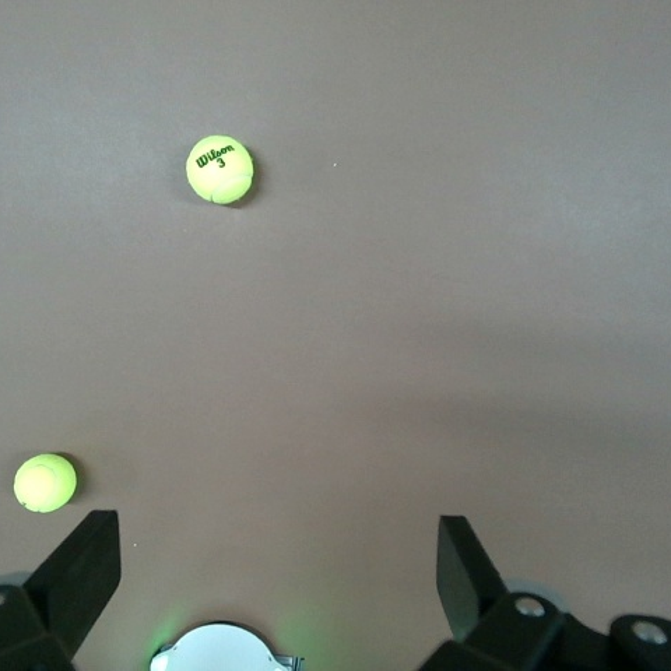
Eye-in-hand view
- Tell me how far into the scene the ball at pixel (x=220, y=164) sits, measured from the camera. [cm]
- Close to 54.3 cm.
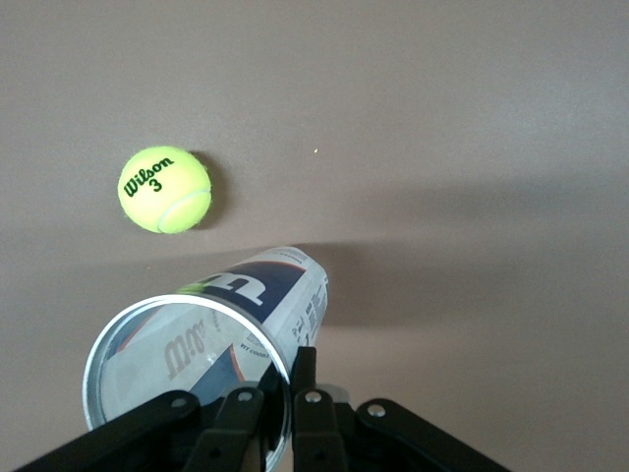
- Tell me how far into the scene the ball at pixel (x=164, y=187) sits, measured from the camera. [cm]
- Close to 27.3 cm.
